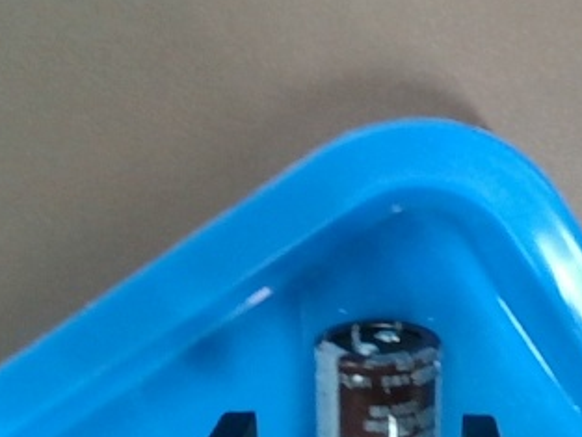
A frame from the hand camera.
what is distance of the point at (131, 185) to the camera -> The depth is 19.1 cm.
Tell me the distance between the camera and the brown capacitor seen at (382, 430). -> The camera is 16.1 cm from the brown capacitor seen at (382, 430).
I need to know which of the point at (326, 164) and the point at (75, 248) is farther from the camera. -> The point at (75, 248), it's more distant.
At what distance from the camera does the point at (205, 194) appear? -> Maybe 18.8 cm.
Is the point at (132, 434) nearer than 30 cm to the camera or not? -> yes
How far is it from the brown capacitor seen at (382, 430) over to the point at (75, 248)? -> That's roughly 9.2 cm.
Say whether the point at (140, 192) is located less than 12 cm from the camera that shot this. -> no
